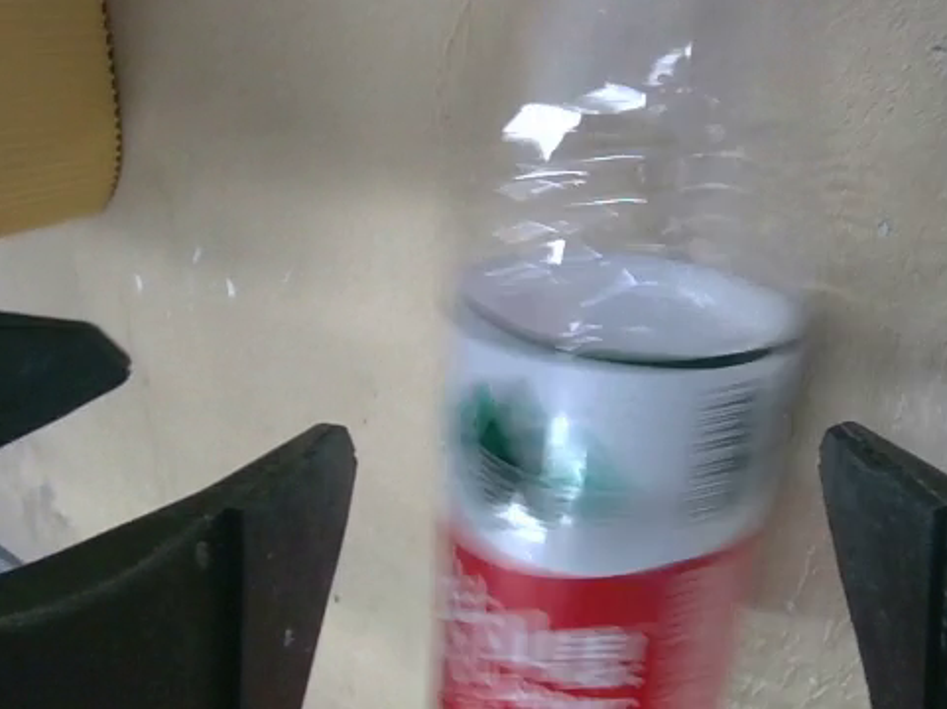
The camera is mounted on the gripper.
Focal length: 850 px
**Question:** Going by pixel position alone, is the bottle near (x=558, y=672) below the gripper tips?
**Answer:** yes

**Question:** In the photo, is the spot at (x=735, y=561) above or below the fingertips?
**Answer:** below

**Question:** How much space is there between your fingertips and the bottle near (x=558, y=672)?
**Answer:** 4.4 centimeters

